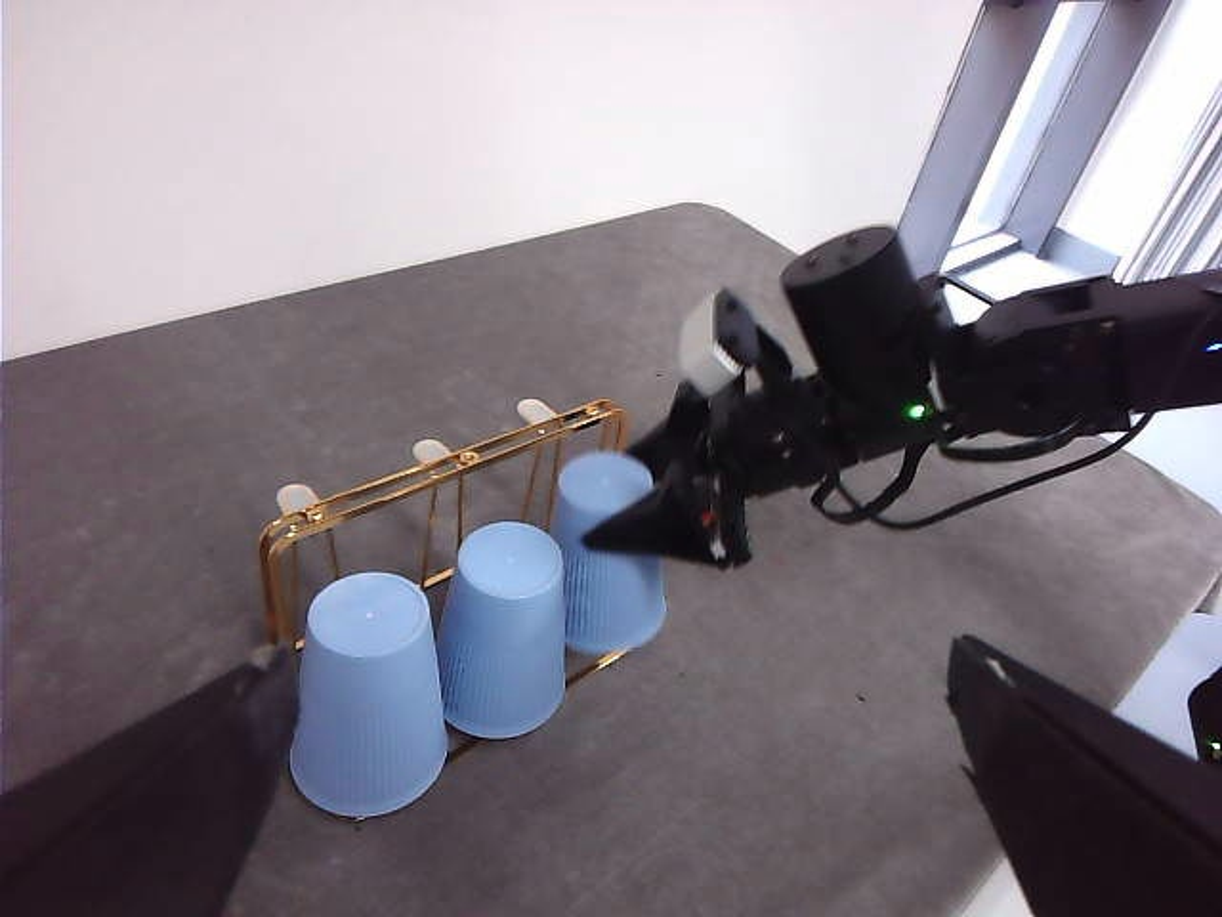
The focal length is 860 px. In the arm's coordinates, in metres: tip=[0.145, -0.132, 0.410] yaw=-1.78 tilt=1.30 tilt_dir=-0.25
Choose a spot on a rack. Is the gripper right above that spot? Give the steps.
Rack: at (442, 478)
Going straight down, the gripper lands: below the image
Offset right in the image ~ -0.073 m
Offset up in the image ~ 0.292 m
Image right, in the arm's axes = (cos(yaw), sin(yaw)) = (cos(-1.78), sin(-1.78)) = (-0.208, -0.978)
Image up, in the arm's axes = (-sin(yaw), cos(yaw)) = (0.978, -0.208)
Move = offset right * image right + offset up * image up = -0.073 * (-0.208, -0.978) + 0.292 * (0.978, -0.208) = (0.301, 0.011) m
Goal = tip + move = (0.145, -0.132) + (0.301, 0.011) = (0.446, -0.121) m
Distance to move = sqrt(0.301**2 + 0.011**2) = 0.301 m
Lined up (within 0.02 m)? 0.301 >= 0.02, so no
